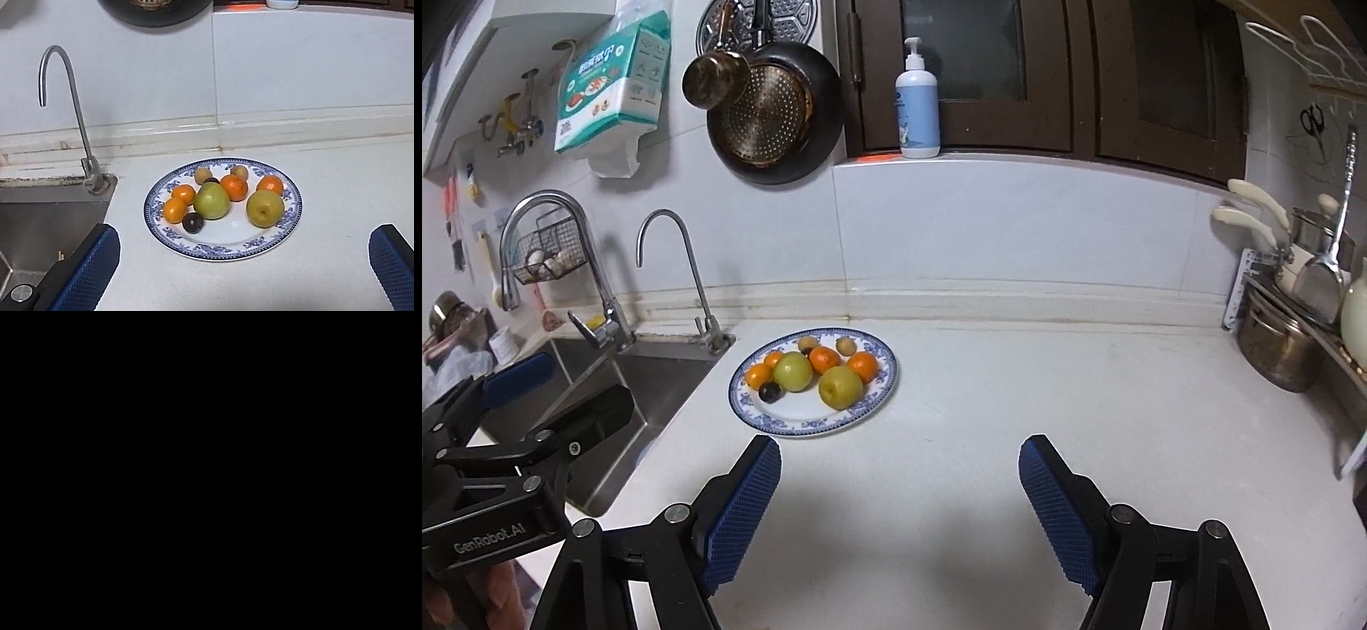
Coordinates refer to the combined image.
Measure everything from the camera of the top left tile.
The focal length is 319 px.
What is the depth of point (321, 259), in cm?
35.2
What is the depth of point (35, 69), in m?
0.486
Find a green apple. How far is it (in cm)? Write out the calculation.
Location: (213, 200)
Edges: (198, 192), (228, 212)
Apparent span = √((228 - 198)² + (212 - 192)²) = 36 px
Physical span ≈ 4.7 cm
Distance from the camera = focal length · physical span / apparent span = 319 · 4.7 / 36 = 41.6 cm
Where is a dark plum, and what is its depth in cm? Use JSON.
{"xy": [192, 223], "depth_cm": 38.7}
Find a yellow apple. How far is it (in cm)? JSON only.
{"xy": [263, 208], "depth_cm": 38.5}
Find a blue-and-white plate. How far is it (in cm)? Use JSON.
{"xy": [222, 255], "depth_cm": 34.7}
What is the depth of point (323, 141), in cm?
61.3
